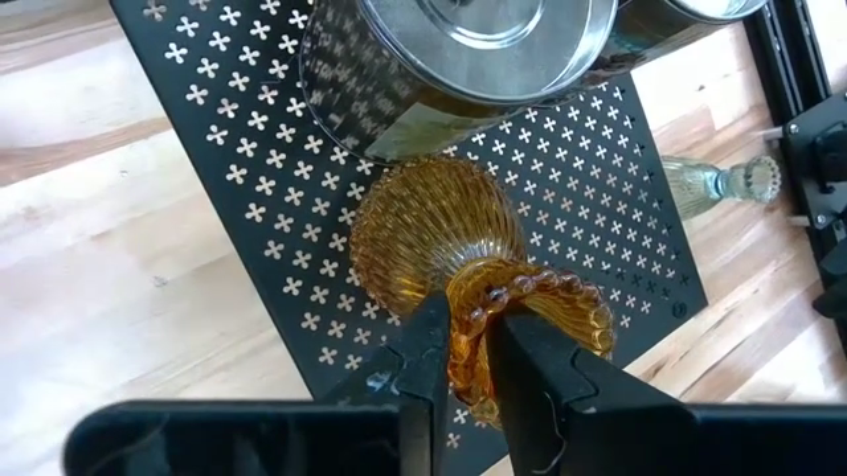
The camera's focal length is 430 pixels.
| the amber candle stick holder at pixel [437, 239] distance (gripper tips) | 0.03 m. |
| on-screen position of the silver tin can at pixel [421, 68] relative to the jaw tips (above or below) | Above. |
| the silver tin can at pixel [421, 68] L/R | Left. |
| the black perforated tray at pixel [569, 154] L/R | Right. |
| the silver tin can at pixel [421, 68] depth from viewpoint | 0.09 m. |
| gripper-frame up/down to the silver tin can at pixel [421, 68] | 0.06 m up. |
